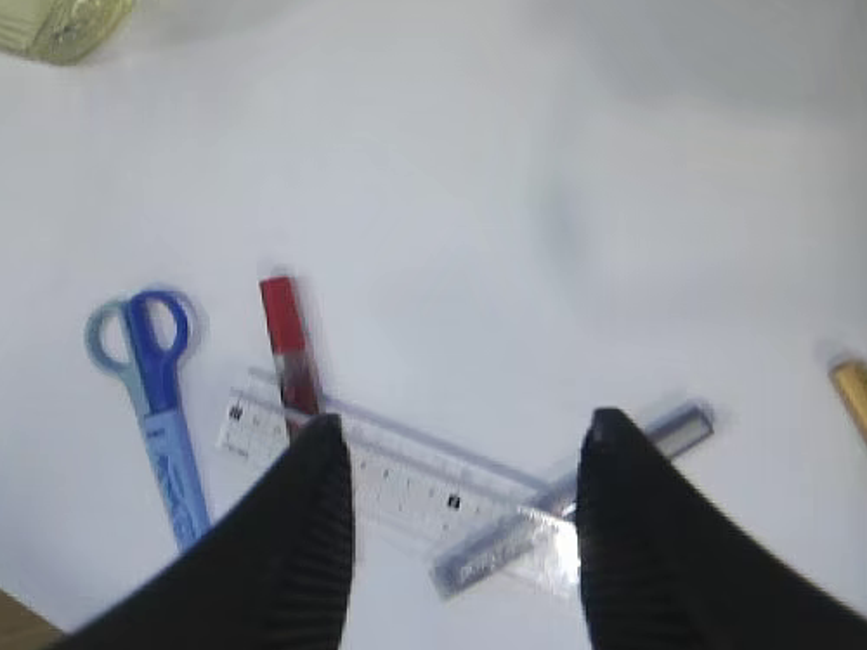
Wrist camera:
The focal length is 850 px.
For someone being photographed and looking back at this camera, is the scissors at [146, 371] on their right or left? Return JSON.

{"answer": "right"}

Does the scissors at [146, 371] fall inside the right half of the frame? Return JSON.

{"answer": "no"}

